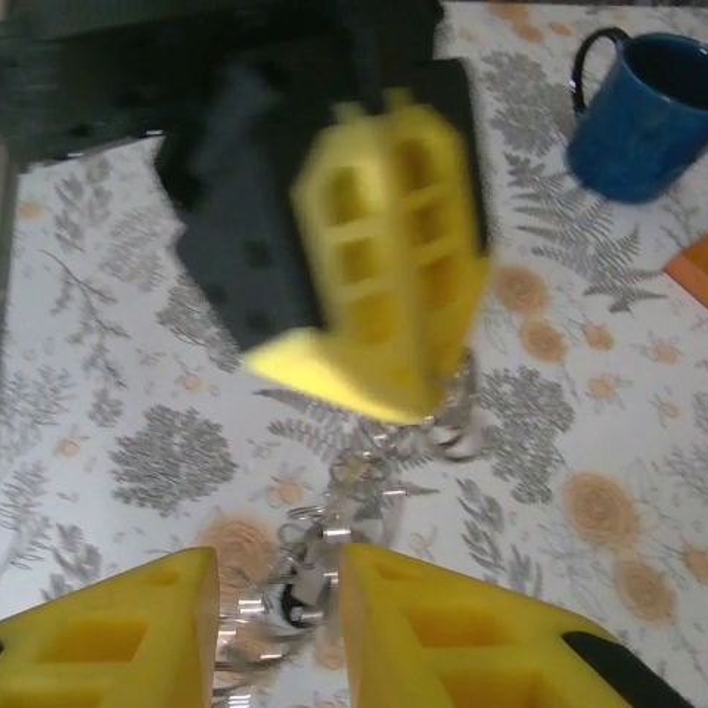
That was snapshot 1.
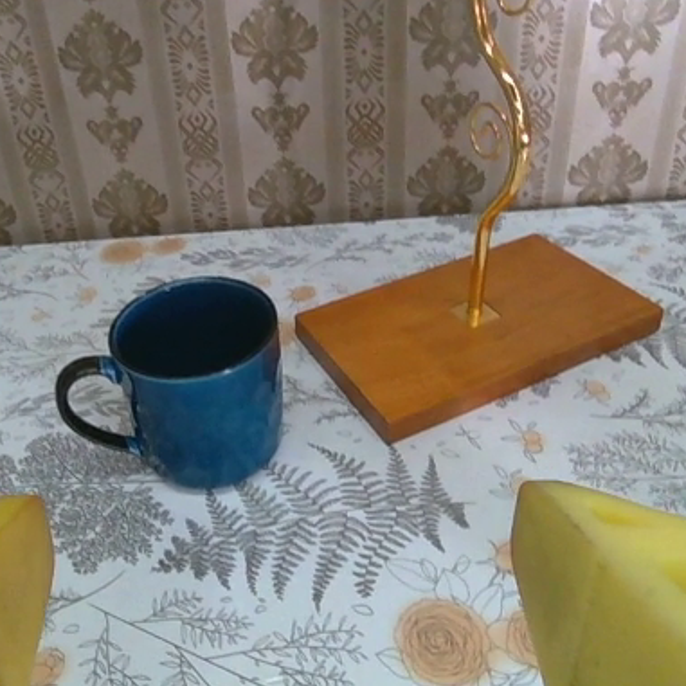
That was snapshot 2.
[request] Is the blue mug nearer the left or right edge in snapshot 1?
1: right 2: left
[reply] 1: right
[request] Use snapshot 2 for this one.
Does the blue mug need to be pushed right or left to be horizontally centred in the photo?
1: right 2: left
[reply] 1: right
